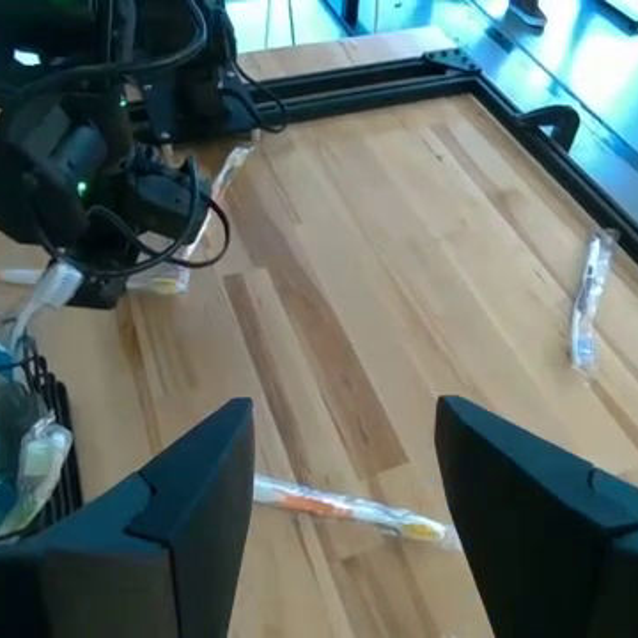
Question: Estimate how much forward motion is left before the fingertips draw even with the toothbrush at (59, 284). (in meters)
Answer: roughly 0.272 m

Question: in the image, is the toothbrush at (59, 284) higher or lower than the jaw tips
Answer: higher

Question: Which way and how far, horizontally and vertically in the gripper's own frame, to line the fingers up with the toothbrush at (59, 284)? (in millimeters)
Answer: left by 174 mm, down by 58 mm

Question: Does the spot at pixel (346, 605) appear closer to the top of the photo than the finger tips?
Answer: no

